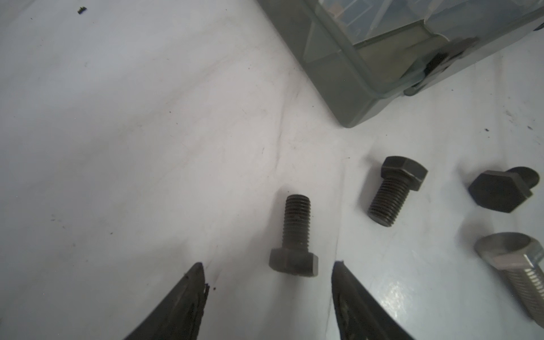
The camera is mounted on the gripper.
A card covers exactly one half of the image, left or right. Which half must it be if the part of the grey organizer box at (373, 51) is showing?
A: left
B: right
A
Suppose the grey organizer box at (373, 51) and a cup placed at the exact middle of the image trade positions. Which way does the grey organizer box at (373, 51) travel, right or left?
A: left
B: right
A
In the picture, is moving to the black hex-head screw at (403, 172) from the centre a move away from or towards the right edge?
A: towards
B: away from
A
